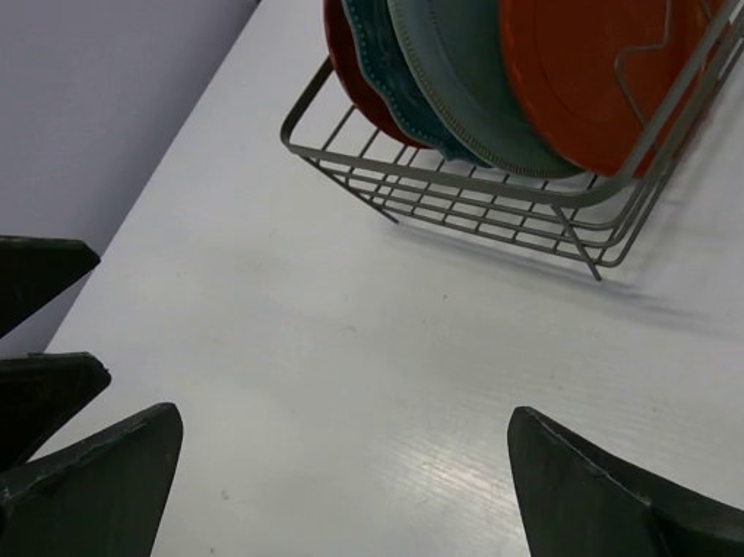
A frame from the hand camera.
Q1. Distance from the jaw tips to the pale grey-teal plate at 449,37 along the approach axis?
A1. The pale grey-teal plate at 449,37 is 23.5 centimeters ahead.

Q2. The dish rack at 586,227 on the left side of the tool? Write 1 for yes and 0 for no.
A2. 0

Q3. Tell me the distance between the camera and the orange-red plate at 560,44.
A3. It's roughly 30.2 centimeters from the lens.

